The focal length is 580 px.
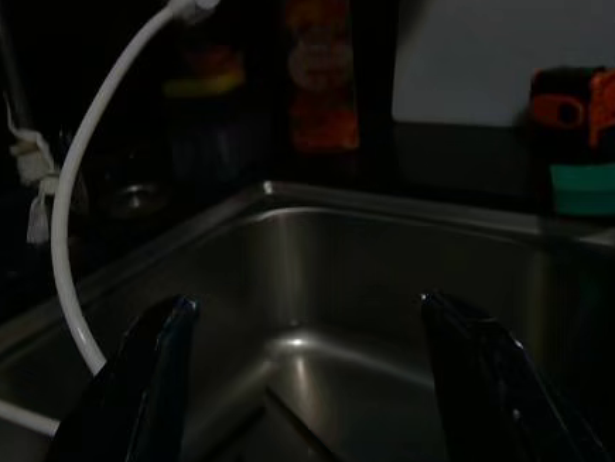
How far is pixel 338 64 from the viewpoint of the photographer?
693 millimetres

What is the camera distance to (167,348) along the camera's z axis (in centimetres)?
8.8

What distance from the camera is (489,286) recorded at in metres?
0.584

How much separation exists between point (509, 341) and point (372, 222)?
54.4cm

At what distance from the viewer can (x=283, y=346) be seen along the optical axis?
2.292ft

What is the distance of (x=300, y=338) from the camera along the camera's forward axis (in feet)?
2.312

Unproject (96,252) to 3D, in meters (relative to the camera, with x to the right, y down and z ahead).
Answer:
(-0.202, 0.021, 0.539)

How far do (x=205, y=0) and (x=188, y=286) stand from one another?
0.282 meters

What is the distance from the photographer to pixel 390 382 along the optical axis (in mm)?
653

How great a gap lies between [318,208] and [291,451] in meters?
0.263

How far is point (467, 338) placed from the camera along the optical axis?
3.59 inches

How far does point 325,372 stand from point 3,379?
35.7 centimetres

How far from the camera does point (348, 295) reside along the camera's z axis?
2.219ft

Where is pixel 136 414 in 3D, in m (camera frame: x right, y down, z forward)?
(-0.022, 0.024, 0.075)

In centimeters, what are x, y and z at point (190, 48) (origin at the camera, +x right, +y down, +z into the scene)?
(-13.7, -21.4, 65.5)

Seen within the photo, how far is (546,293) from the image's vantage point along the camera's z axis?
0.548 metres

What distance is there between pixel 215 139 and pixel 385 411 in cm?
35.8

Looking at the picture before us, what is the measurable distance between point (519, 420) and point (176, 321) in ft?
0.177
